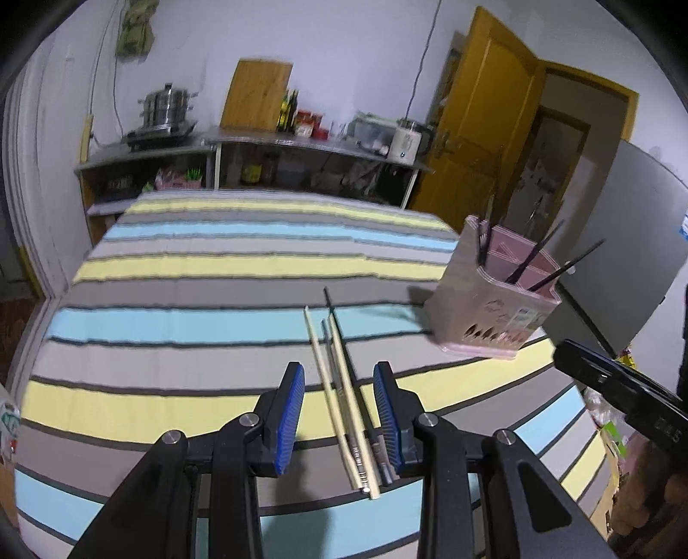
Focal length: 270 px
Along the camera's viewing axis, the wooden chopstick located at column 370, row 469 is seven inches out.
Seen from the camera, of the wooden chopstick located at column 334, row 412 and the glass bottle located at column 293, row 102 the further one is the glass bottle.
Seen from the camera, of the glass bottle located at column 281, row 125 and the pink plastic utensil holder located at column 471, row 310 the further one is the glass bottle.
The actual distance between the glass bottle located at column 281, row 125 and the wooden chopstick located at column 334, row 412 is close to sixty inches.
